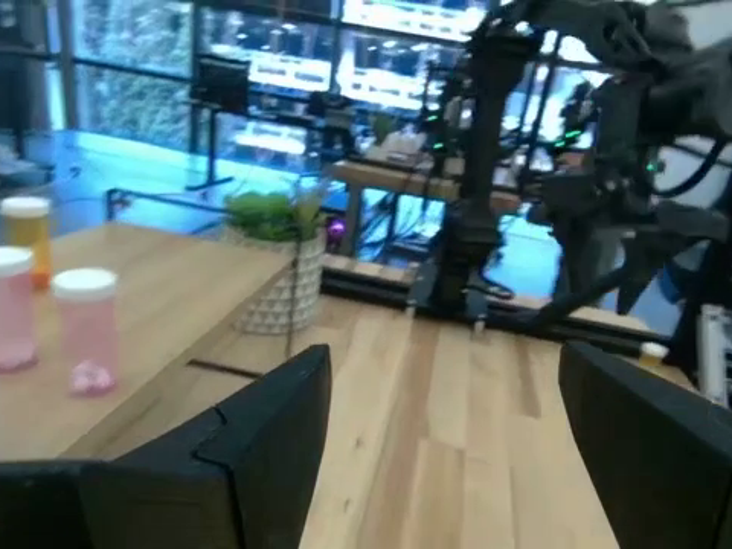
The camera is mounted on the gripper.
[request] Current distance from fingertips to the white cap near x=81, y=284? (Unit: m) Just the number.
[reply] 0.205
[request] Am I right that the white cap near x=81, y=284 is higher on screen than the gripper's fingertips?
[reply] yes
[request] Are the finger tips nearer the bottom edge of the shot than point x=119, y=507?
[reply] no
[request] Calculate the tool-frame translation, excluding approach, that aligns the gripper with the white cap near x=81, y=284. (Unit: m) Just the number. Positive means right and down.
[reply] (-0.163, 0.027)
